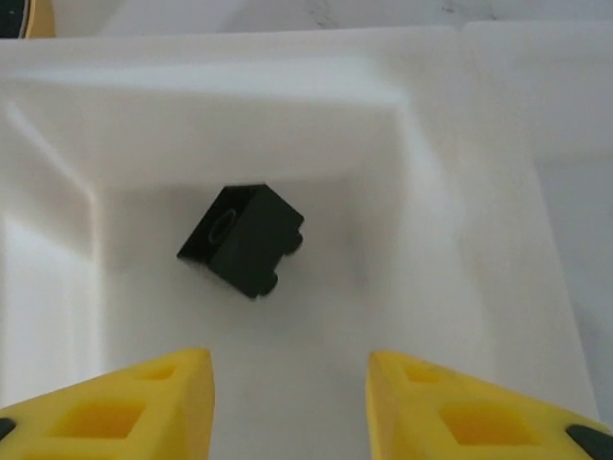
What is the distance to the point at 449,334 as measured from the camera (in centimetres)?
12.0

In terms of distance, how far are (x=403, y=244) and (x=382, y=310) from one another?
3.6 cm

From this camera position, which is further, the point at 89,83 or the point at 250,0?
the point at 250,0

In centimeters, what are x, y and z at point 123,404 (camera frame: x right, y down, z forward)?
(-2.8, 2.6, 7.0)

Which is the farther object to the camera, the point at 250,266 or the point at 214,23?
the point at 214,23

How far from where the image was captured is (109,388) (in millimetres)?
73

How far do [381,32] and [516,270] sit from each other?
65mm

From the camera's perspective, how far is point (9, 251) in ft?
0.330

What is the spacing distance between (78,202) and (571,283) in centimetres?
18.8

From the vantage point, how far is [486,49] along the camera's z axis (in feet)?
0.397

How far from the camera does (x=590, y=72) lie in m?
0.132

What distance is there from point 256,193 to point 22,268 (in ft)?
0.221

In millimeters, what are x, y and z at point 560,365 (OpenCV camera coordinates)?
(55, 29, 104)

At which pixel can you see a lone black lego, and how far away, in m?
(242, 238), 0.145 m

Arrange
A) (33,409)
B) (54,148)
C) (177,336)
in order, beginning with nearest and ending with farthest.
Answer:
1. (33,409)
2. (54,148)
3. (177,336)

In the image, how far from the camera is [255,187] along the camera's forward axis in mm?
149

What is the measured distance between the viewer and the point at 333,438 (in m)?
0.166

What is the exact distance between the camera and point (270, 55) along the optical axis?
0.112 m
